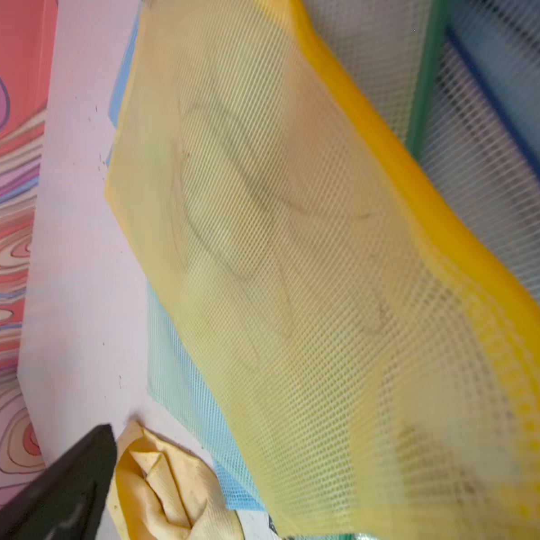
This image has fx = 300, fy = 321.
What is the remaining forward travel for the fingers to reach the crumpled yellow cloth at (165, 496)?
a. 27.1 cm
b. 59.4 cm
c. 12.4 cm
c
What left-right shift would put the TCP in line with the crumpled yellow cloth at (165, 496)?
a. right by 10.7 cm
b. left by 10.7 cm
b
